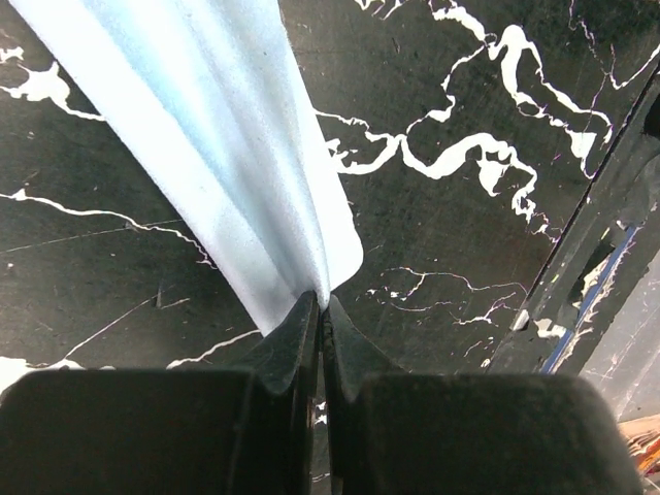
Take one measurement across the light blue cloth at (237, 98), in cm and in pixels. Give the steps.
Real size: about 5.5 cm
Opposite edges: (145, 169), (293, 57)
Size in pixels = sqrt((293 - 145)^2 + (169 - 57)^2) = 186 px
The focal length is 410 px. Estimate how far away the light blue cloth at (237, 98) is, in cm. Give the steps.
Depth = focal length * real size / size in pixels = 410 * 5.5 / 186 = 12.1 cm
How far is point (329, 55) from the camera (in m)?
0.13
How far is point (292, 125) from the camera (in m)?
0.13
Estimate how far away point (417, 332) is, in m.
0.21
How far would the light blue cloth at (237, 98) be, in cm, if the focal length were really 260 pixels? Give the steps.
Depth = focal length * real size / size in pixels = 260 * 5.5 / 186 = 7.7 cm
